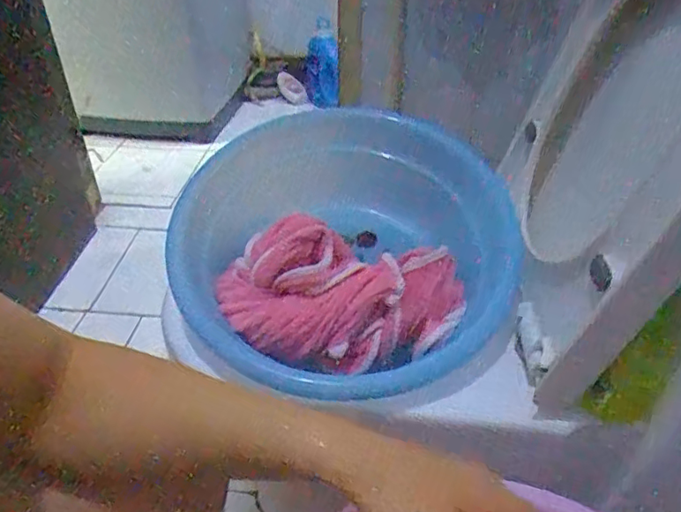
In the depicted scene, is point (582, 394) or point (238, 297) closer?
point (582, 394)

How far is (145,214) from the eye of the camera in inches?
54.88

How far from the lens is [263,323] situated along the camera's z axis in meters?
0.58

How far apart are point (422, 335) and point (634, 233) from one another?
0.791 feet

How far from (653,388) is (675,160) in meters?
0.20

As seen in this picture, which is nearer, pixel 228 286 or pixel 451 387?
pixel 451 387

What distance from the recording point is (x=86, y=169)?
134.1cm

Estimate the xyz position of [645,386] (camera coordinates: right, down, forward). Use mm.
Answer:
(267, 114, 487)

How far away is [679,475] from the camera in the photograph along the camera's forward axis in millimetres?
495

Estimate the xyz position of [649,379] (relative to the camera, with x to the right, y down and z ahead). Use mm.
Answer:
(269, 107, 484)

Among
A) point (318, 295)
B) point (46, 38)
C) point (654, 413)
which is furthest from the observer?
point (46, 38)

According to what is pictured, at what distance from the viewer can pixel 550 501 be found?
0.41m

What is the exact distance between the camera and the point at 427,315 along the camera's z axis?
563mm

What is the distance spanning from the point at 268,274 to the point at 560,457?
32.9 cm

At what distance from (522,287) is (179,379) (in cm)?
36.7

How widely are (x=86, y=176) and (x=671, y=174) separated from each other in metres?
1.24

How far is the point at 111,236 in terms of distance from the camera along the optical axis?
134.6cm

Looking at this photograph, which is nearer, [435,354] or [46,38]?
[435,354]

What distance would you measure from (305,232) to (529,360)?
259mm

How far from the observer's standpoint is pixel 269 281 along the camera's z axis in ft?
1.91

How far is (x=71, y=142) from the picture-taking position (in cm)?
128.9

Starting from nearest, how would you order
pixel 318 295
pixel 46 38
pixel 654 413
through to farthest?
pixel 654 413 < pixel 318 295 < pixel 46 38

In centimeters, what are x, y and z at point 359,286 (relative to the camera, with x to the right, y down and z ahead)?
(2.0, 3.1, 57.3)
